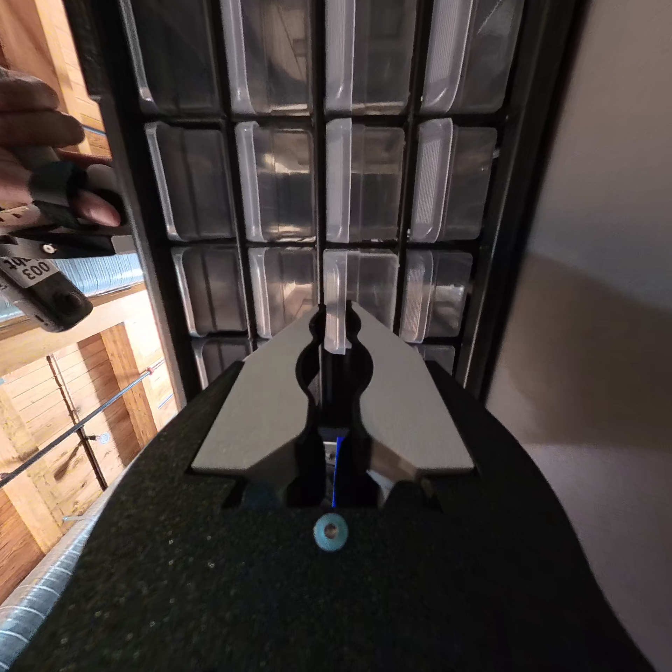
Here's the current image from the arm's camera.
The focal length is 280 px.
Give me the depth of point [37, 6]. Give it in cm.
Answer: 209.5 cm.
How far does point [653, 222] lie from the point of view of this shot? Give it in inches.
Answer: 3.4 in.
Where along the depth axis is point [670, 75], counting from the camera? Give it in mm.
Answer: 84 mm.
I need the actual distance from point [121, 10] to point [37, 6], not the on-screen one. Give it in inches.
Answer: 145.9 in.
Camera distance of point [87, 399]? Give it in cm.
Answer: 296.5 cm.
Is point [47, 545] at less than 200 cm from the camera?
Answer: No.
